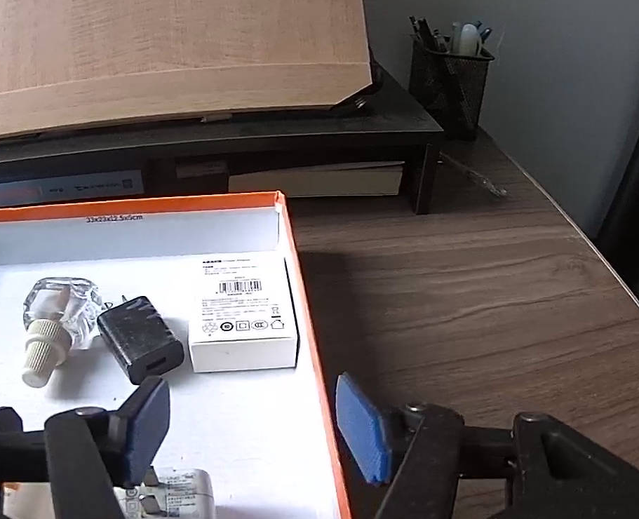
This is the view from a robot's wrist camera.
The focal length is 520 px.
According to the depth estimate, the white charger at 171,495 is 0.182 meters from the camera.
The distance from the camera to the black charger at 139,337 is 0.268 meters.
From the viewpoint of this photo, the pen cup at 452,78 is 0.498 meters away.
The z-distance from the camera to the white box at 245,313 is 0.283 meters.
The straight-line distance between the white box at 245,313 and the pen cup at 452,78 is 0.351 meters.
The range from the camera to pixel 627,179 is 0.683 meters.
